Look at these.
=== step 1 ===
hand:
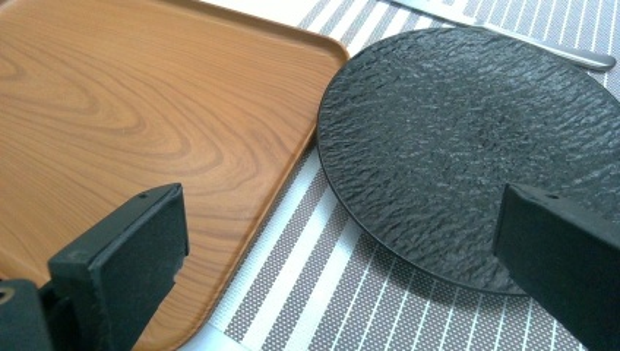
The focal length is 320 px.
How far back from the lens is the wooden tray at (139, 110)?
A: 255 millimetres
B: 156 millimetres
A
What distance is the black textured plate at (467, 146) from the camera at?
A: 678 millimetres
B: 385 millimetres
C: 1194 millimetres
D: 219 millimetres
D
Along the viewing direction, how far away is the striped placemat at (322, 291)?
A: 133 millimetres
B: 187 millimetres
B
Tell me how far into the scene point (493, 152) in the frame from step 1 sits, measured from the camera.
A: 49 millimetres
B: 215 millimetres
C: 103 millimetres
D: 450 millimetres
B
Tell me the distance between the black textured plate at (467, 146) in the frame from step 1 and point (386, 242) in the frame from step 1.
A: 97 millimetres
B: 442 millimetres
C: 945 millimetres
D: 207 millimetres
A
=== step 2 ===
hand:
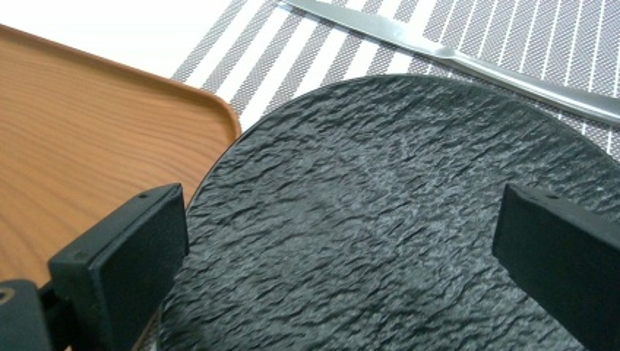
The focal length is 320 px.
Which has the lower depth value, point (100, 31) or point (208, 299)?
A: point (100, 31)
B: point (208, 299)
B
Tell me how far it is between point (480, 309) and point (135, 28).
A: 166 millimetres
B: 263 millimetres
B
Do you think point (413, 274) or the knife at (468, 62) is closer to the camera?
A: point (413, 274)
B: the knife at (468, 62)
A
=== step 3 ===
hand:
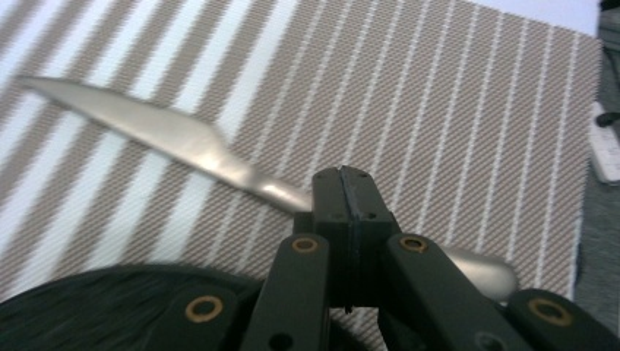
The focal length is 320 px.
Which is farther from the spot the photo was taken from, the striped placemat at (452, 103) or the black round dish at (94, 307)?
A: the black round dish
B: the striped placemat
B
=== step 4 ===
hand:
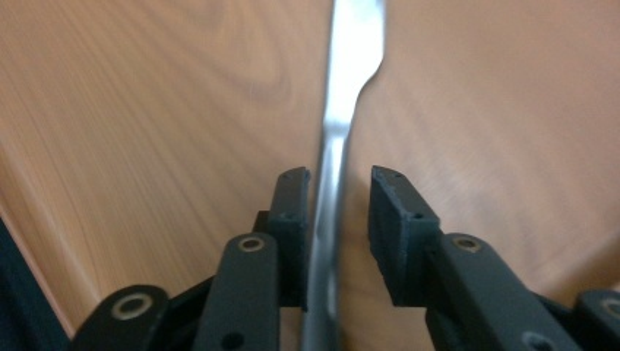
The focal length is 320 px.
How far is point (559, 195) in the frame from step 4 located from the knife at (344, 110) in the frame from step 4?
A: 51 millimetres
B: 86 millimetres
B
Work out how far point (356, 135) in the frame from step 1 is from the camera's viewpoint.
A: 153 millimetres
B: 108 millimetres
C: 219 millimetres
C
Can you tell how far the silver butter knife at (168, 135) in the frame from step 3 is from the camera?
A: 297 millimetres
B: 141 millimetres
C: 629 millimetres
B
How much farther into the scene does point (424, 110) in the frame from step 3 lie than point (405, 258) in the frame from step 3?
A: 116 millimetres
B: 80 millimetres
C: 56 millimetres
B
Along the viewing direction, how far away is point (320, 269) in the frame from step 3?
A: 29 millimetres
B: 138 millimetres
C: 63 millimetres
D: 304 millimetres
C
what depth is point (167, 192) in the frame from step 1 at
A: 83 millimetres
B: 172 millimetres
A
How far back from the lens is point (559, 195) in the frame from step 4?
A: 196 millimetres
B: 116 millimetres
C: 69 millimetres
B
